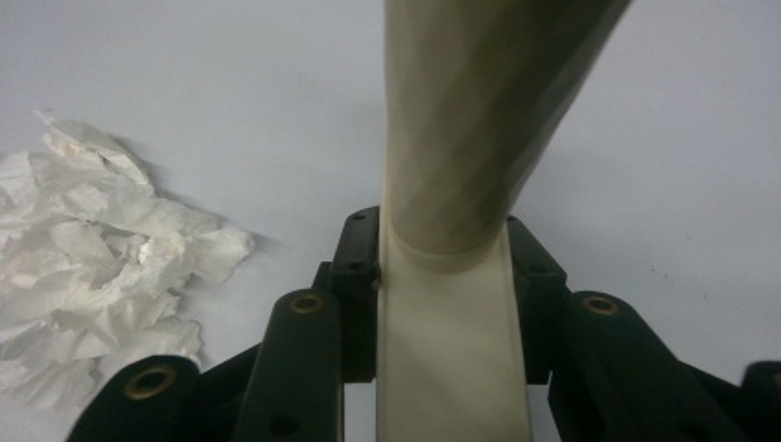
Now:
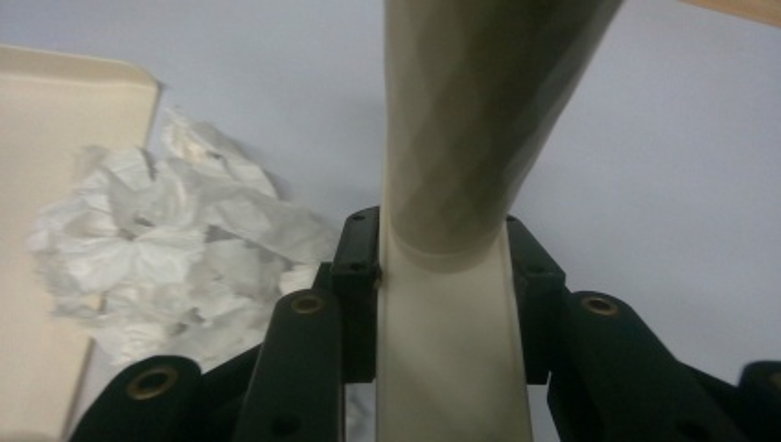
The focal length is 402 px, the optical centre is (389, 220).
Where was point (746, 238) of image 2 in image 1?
[607, 179]
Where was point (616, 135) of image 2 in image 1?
hidden
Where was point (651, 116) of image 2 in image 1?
hidden
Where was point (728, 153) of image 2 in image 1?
[598, 99]
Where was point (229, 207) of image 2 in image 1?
[74, 194]
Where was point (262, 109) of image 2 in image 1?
[147, 109]
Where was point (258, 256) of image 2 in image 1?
[100, 236]
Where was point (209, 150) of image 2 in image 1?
[85, 149]
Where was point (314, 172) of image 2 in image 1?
[188, 161]
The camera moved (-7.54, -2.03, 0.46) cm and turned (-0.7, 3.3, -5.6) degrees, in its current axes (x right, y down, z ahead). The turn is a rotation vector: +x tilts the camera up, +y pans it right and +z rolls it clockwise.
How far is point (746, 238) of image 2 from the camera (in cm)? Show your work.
Match in image 1: (607, 179)
Lens distortion: small
Corrected for the turn = (607, 179) rotated by (0.7, -3.3, 5.6) degrees = (581, 195)
Shift in x = 581 - 746 = -165 px
Pixels from centre = 581 - 389 = 192 px
Depth = (focal length * move right - pixels from centre * move ahead) / shift = (402 * (-7.54) - 192 * 0.46) / (-165) = (-3031.08 - 88.32) / (-165) = -3119.4 / (-165) = 18.9 cm
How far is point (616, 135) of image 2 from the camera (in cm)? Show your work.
Match in image 1: hidden, so can't triangulate
Estimated depth: about 21.3 cm
